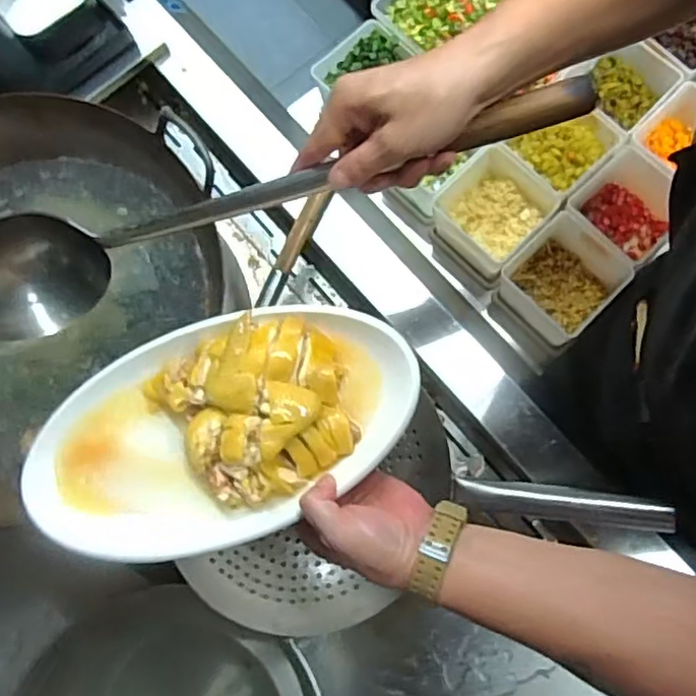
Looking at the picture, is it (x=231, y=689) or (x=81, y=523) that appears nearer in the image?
(x=81, y=523)

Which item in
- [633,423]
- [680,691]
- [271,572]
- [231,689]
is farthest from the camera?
[231,689]

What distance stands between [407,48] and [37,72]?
0.46 meters

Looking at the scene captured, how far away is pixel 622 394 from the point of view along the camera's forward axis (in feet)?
2.00

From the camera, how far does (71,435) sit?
57.9cm

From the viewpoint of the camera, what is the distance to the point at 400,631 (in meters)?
0.73

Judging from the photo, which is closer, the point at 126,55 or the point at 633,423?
the point at 633,423

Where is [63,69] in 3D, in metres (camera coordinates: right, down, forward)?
(-0.350, -0.353, 0.811)

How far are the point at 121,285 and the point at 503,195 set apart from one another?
1.529 ft

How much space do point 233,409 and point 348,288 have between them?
294 mm

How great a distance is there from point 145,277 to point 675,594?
589 mm

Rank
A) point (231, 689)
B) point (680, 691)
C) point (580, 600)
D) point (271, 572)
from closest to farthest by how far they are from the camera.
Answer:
point (680, 691)
point (580, 600)
point (271, 572)
point (231, 689)

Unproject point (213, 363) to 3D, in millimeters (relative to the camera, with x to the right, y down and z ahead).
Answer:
(-109, 9, 552)

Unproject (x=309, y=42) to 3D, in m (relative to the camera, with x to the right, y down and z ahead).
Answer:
(-0.111, -0.953, 1.921)

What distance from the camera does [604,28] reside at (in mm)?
420

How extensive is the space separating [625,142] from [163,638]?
789 mm

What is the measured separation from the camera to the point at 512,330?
79.5 centimetres

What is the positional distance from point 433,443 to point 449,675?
24.5 centimetres

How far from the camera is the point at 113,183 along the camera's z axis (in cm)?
76.3

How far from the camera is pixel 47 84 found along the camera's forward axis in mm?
813

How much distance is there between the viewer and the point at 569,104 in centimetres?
42.6

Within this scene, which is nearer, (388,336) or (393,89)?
(393,89)

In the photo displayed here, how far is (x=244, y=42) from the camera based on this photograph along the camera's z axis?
6.224 feet
